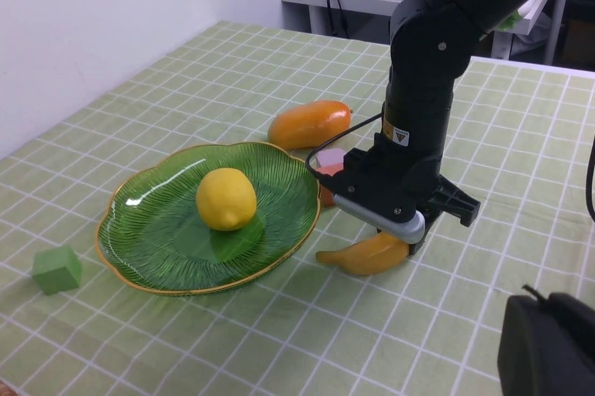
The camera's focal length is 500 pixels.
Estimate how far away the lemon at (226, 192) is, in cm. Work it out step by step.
Real size ~ 7.0 cm
Edges: (226, 168), (226, 230)
Size in the image = 230 - 168 = 62 px
Distance from the camera = focal length * real size / size in the image = 500 * 7.0 / 62 = 56.5 cm
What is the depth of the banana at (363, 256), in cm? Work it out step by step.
Real size ~ 3.5 cm
Edges: (359, 242), (369, 274)
Size in the image = sqrt((369 - 359)**2 + (274 - 242)**2) = 34 px
Distance from the camera = focal length * real size / size in the image = 500 * 3.5 / 34 = 51.5 cm
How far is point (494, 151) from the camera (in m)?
0.687
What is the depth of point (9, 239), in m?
0.598
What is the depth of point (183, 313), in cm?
50.7
